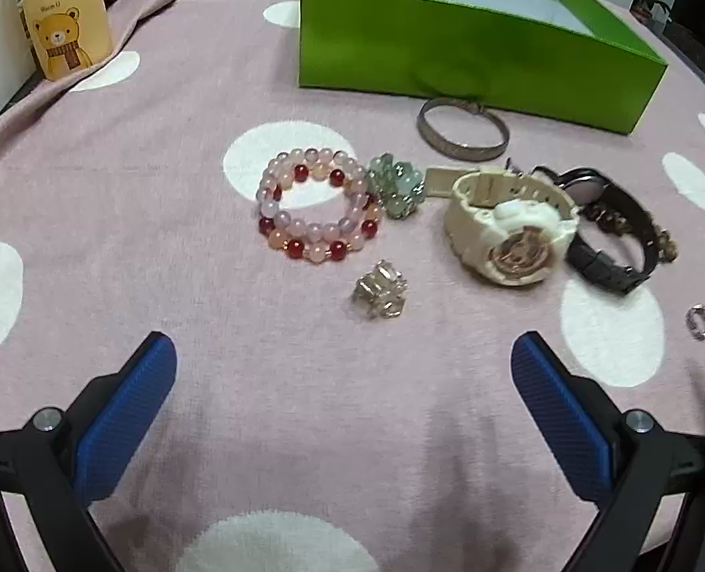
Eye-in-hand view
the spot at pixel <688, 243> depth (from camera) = 21 cm
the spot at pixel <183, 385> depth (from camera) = 14 cm
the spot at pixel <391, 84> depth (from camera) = 24 cm
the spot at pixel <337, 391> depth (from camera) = 15 cm
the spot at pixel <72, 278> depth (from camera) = 16 cm
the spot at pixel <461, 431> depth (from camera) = 15 cm
